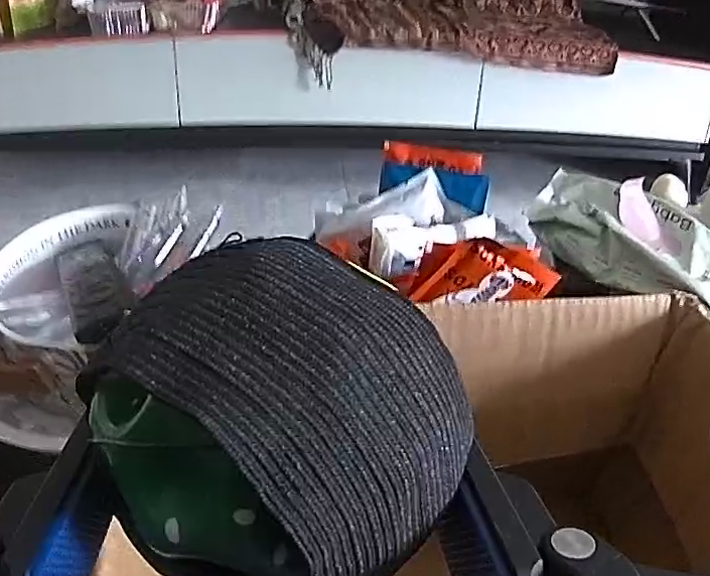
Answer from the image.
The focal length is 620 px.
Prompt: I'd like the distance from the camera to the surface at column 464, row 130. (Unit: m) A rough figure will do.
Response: 1.34 metres

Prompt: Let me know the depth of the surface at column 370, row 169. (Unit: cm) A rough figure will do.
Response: 140 centimetres

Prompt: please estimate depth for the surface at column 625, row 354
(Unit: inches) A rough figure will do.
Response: 10 inches

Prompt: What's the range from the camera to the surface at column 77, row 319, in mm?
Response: 332 millimetres

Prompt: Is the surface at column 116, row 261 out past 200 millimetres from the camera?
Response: yes

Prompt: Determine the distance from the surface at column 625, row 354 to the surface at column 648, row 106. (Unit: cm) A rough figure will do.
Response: 131 centimetres

